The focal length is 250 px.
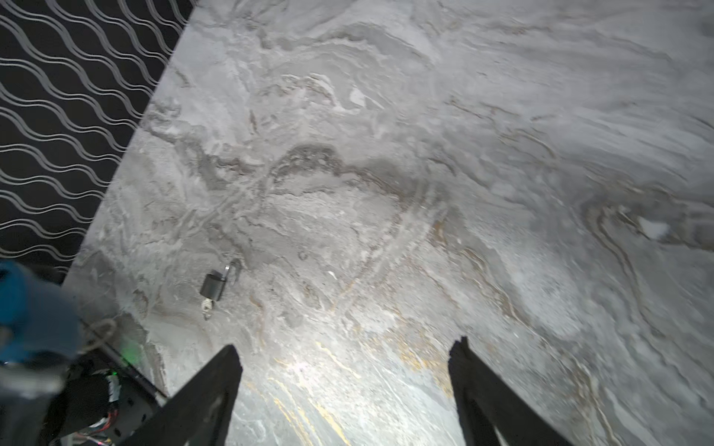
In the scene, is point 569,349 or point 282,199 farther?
point 282,199

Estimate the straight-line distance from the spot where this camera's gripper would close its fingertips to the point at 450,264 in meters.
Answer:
0.227

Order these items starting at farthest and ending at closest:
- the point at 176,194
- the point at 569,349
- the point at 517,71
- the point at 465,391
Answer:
the point at 176,194 → the point at 517,71 → the point at 569,349 → the point at 465,391

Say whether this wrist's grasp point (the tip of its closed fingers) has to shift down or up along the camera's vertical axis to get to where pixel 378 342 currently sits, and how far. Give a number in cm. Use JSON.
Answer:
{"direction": "down", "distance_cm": 8.6}

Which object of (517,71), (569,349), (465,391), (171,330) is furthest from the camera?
(171,330)

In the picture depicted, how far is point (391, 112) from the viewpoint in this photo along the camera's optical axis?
353mm

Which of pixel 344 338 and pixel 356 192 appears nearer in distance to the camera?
pixel 344 338

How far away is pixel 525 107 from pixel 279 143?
33.9 cm

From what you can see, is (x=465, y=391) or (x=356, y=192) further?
(x=356, y=192)

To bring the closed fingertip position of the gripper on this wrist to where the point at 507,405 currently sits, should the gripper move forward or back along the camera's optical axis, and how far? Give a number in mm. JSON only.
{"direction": "back", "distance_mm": 30}

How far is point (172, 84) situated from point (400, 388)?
65.5cm

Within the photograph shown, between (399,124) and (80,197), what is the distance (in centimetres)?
66.2

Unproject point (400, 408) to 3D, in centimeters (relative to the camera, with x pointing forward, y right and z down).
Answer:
(26.9, 6.0, 19.4)

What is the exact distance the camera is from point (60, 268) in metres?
0.528

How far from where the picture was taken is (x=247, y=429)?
0.314 m

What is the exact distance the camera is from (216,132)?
0.450 meters

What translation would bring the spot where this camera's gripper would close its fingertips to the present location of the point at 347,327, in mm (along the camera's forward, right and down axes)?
(211, 4, 76)

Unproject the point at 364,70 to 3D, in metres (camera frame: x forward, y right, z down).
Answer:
(0.383, 0.030, -0.210)

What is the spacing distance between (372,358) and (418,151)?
0.246m

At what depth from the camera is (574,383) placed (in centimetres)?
23.1

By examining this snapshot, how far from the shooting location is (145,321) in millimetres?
402

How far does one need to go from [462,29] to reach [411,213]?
259 mm

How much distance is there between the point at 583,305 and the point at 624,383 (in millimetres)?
63

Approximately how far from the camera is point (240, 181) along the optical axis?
40.7cm

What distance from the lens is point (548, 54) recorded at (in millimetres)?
306

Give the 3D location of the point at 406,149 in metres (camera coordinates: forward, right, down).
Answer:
(0.334, 0.082, -0.084)

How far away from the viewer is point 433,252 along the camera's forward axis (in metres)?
0.294
